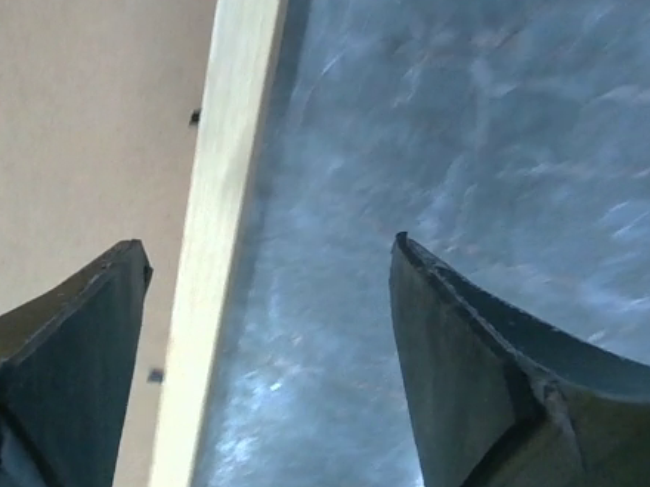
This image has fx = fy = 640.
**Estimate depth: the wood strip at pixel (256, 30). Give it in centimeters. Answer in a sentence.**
The wood strip at pixel (256, 30) sits 16.3cm from the camera.

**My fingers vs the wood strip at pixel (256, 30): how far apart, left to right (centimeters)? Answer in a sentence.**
The sideways correction needed to align the end effector with the wood strip at pixel (256, 30) is 0.3cm left.

